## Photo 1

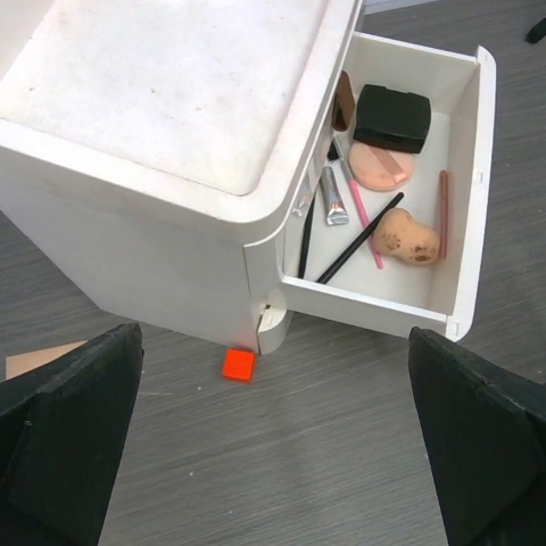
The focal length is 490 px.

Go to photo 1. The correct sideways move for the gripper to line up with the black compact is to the right.
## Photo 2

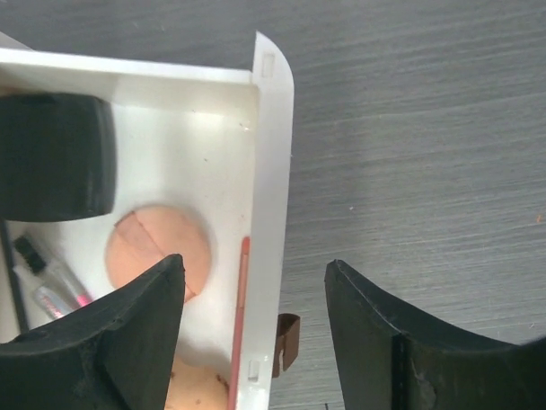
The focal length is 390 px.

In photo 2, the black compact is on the left.
